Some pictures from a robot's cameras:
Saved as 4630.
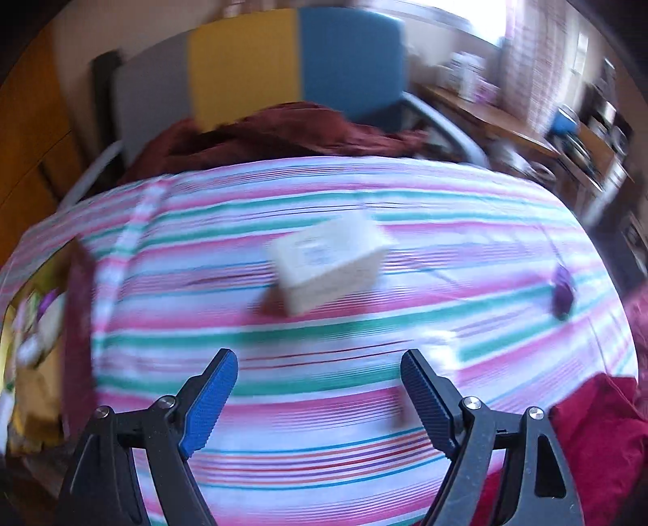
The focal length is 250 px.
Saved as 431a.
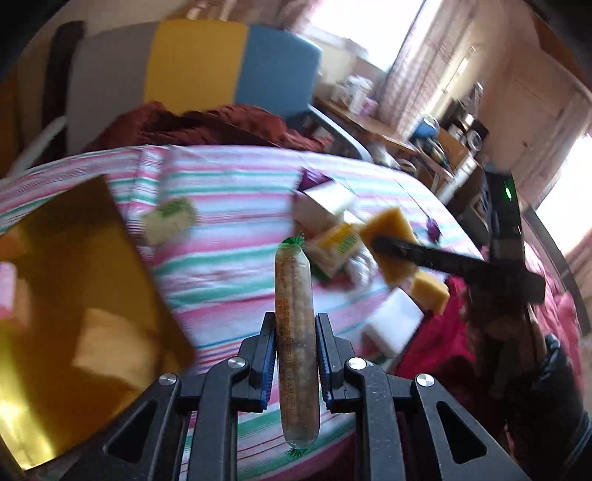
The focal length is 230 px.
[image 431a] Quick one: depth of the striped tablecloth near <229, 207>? 320 millimeters
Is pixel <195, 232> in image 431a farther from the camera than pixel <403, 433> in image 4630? yes
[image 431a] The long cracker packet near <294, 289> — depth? 115 millimeters
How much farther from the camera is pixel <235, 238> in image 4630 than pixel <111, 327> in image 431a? 145 millimeters
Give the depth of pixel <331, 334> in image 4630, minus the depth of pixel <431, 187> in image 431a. -1576 millimeters
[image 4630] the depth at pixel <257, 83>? 614 millimeters
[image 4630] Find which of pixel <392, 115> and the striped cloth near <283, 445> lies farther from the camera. pixel <392, 115>
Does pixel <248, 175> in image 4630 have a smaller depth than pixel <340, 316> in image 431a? no
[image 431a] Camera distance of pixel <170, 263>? 232 millimeters
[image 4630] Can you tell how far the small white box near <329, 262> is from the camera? 194 millimeters
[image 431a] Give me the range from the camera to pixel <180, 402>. 62 millimeters
